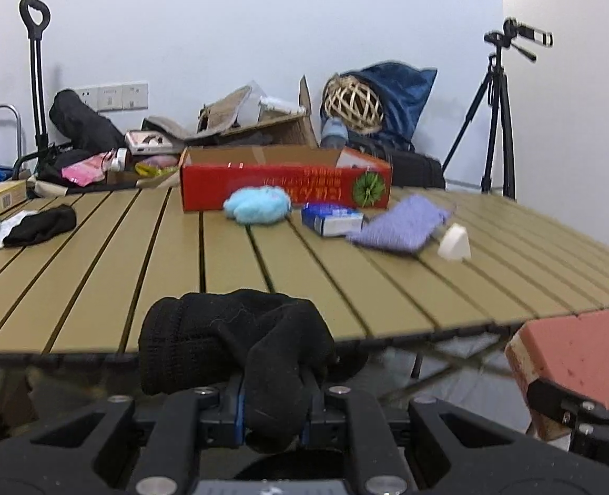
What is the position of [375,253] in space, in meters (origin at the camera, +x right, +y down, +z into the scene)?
(0.081, 0.007, 0.443)

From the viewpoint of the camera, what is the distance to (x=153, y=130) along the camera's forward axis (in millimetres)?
939

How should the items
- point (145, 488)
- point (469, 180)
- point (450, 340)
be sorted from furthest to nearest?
point (469, 180), point (450, 340), point (145, 488)

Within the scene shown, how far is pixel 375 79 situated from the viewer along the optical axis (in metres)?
1.153

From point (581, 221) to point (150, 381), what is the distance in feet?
6.834

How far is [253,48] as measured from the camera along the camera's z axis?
1.176m

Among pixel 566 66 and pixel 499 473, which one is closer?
pixel 499 473

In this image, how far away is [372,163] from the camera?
2.186 feet

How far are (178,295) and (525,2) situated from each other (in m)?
2.118

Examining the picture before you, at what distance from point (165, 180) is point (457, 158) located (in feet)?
3.864

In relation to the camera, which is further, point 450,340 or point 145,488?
point 450,340

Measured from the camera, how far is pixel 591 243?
1.891ft

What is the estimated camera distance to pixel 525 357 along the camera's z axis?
0.194m

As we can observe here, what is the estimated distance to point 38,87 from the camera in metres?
0.834

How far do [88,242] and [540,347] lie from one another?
46.9cm

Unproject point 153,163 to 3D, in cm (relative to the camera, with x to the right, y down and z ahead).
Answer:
(-33.9, -19.5, 83.3)

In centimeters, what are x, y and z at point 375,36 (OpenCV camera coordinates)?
(26.5, -76.1, 125.4)

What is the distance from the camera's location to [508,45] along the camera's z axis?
107.9 cm

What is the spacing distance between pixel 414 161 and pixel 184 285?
33.32 inches

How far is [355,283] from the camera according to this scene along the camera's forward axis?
36.4 cm

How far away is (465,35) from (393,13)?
0.336 metres

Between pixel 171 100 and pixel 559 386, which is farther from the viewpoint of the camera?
pixel 171 100

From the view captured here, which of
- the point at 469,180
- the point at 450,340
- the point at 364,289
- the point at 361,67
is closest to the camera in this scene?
the point at 450,340
